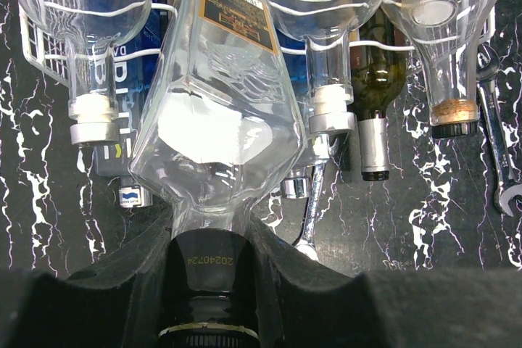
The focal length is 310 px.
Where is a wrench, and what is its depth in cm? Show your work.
Position in the image: (510, 188)
Opposite edges: (489, 45), (511, 200)
Size in pixels = sqrt((511 - 489)^2 + (200 - 45)^2) = 157 px
Real size ≈ 20.5 cm
Depth = focal length * real size / size in pixels = 310 * 20.5 / 157 = 40.5 cm
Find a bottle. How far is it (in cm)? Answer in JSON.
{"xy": [378, 64], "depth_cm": 32.4}
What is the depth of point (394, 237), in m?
0.403
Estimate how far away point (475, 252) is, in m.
0.412
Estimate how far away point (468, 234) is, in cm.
41.0
